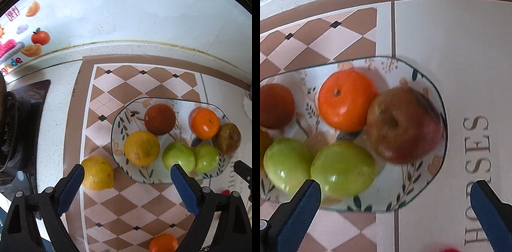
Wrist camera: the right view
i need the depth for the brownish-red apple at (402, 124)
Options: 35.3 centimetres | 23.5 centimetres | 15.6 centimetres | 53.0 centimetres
15.6 centimetres
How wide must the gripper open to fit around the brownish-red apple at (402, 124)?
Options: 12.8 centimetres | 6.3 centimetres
6.3 centimetres
